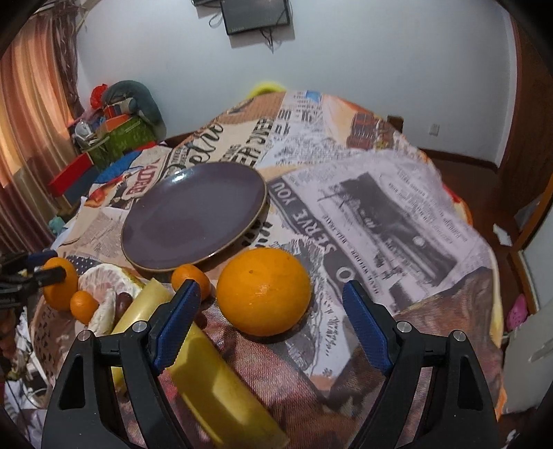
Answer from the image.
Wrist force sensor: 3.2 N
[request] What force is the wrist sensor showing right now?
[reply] 3.2 N
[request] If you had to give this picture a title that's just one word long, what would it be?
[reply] Fruit
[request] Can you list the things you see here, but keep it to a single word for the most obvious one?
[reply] Orange
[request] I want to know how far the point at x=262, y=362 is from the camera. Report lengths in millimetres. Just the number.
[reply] 123
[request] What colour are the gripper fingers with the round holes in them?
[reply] Black or dark grey
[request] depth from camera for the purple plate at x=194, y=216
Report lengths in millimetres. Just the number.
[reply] 254
